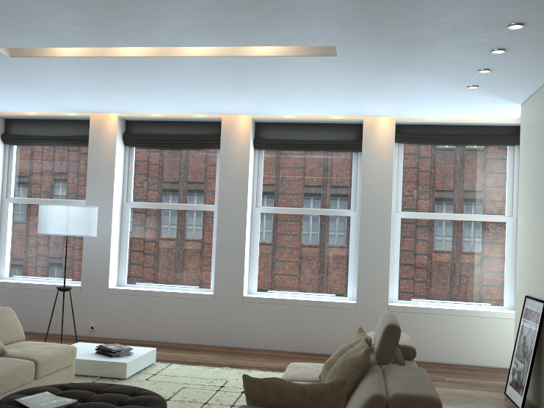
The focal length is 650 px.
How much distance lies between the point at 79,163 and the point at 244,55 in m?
4.41

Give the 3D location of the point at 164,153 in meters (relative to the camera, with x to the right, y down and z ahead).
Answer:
(-1.51, -0.70, 9.05)

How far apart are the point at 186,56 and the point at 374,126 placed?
3291 millimetres

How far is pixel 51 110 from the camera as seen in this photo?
336 inches

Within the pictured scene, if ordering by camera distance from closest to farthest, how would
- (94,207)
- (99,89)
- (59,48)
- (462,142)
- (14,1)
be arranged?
(14,1) → (59,48) → (99,89) → (94,207) → (462,142)

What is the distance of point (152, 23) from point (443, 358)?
5.42m

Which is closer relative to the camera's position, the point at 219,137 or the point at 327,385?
the point at 327,385

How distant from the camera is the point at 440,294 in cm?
838

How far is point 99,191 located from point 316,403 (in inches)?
246

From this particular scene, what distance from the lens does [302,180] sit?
28.7ft

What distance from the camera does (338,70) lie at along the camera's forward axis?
601cm

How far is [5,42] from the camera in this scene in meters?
5.49

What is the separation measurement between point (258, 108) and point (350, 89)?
4.97 feet

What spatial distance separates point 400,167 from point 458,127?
2.90 ft

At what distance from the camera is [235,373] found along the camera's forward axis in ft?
21.9

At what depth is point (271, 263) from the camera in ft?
28.6

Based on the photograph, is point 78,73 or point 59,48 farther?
point 78,73

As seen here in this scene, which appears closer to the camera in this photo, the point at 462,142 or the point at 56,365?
the point at 56,365

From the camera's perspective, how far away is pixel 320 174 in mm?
8733

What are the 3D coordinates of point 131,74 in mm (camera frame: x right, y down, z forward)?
(-1399, -1285, 6441)

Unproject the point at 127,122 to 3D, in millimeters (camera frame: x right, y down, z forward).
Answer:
(-2022, -1134, 9060)

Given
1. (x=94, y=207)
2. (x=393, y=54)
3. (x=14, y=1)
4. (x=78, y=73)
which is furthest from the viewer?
(x=94, y=207)

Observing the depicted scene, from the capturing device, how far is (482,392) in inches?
257
